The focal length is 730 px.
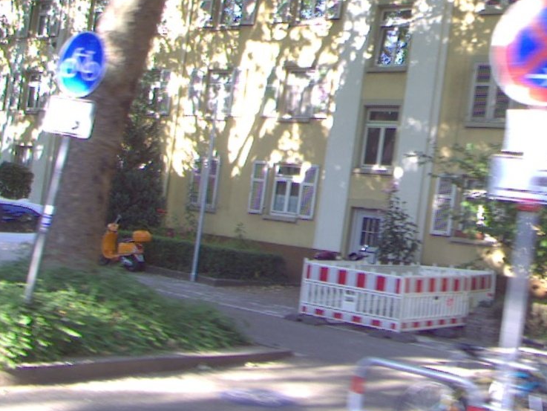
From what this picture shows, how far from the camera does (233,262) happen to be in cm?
1950

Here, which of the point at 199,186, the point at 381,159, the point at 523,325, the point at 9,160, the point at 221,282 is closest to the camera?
the point at 523,325

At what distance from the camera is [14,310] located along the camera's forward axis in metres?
6.97

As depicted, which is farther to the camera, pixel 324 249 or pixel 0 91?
pixel 0 91

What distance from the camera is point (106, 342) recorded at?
7.67 metres

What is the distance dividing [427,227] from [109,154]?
39.0ft

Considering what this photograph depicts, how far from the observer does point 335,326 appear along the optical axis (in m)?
13.9

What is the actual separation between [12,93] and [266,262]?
56.4 feet

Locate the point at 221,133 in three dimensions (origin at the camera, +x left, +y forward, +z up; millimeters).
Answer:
(1587, 24940, 2230)

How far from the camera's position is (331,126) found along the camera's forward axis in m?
21.9

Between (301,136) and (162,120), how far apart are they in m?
4.46

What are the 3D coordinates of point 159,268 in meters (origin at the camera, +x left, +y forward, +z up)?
(2.92, 20.28, -1.63)

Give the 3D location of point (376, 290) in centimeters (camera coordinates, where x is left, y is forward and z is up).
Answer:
(-180, 1263, -141)

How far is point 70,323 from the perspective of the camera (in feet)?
24.6

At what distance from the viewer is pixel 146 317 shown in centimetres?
846

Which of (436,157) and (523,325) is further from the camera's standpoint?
(436,157)

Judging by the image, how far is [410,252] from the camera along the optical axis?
58.9 ft

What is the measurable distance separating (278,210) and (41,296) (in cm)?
1578

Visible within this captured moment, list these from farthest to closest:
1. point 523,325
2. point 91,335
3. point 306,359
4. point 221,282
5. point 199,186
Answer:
point 199,186 → point 221,282 → point 523,325 → point 306,359 → point 91,335

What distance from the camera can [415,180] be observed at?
19.5 metres

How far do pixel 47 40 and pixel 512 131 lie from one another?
2066 cm

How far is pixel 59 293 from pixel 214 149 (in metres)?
17.0

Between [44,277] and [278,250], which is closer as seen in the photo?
[44,277]
